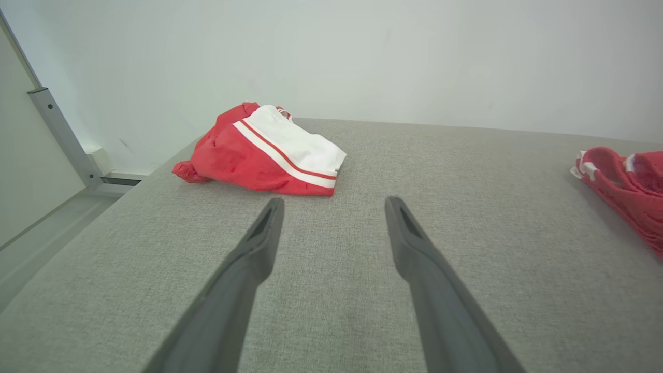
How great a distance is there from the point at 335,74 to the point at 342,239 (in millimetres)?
498

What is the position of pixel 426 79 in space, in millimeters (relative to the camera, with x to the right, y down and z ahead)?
(223, -281, 581)

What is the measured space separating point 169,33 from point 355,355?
2.546 ft

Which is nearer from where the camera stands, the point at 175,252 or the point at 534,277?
the point at 534,277

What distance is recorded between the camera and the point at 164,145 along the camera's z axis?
0.769m

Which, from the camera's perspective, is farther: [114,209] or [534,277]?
[114,209]

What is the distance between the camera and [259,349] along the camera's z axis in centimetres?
16.8

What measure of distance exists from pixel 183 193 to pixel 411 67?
1.775 feet

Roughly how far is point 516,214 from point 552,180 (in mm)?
101

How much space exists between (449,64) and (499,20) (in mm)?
120

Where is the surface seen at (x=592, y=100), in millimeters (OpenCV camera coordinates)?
(617, -233, 557)

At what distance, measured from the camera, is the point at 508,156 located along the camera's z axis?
0.342m

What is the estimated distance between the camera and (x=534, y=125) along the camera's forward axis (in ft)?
1.988

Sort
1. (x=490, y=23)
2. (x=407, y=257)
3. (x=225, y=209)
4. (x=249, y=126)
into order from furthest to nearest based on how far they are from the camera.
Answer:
(x=490, y=23), (x=249, y=126), (x=225, y=209), (x=407, y=257)

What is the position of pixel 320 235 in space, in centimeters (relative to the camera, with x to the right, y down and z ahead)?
(-1.0, 3.5, 23.6)

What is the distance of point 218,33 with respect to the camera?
578 mm

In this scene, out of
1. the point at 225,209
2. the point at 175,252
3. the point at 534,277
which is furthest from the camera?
the point at 225,209

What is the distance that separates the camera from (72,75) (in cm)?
67.3

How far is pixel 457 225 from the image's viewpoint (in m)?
0.240

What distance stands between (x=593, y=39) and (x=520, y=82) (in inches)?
6.20

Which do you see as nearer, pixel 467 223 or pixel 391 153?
pixel 467 223

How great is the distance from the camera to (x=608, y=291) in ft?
0.619

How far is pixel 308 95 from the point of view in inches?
24.94
